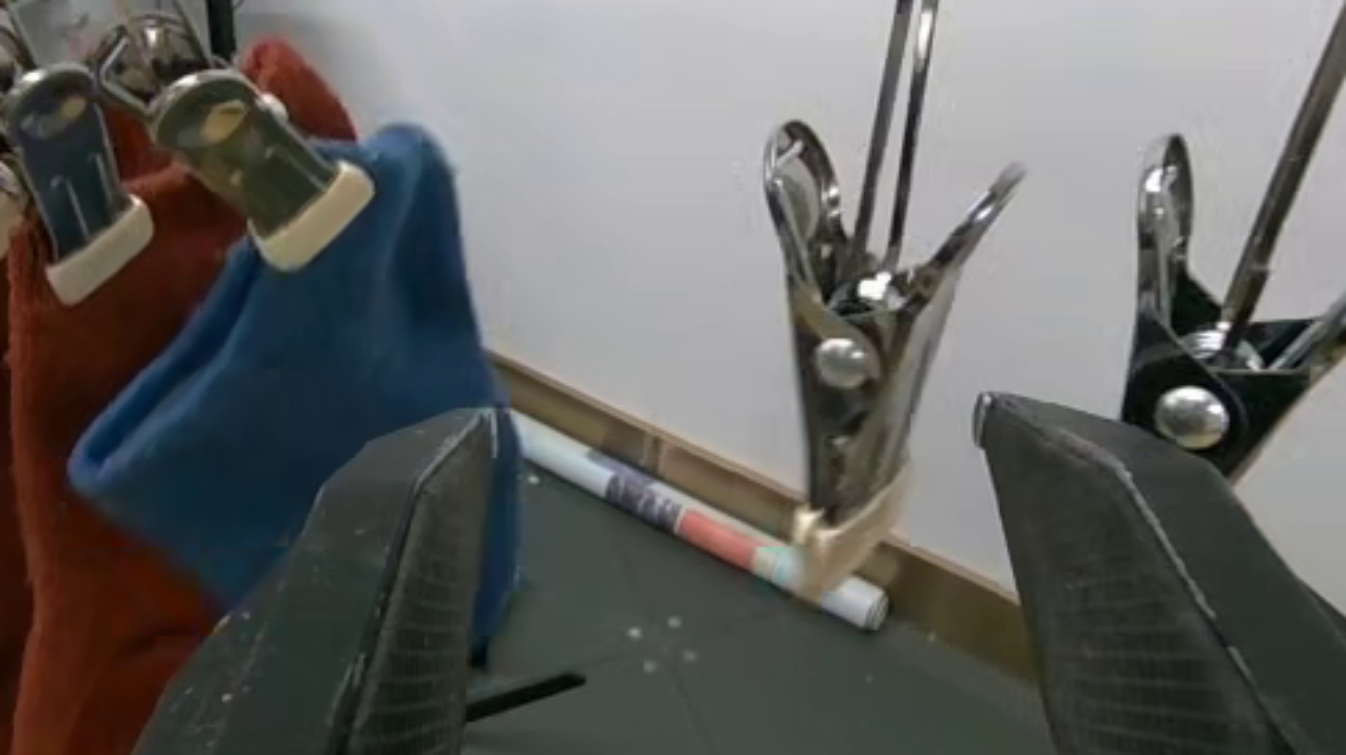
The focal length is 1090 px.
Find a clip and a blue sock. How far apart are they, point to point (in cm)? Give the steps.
Clip: pixel (98, 226), depth ≈ 19.2 cm
Blue sock: pixel (165, 451), depth ≈ 19.3 cm
Difference in the image plane ≈ 4.2 cm
Depth difference = 19.3 − 19.2 = 0.1 cm
Straight-line distance = √(difference in the image plane² + depth difference²) = √(4.2² + 0.1²) = 4.2 cm
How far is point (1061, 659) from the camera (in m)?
0.087
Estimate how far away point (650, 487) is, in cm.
148.1
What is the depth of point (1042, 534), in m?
0.094
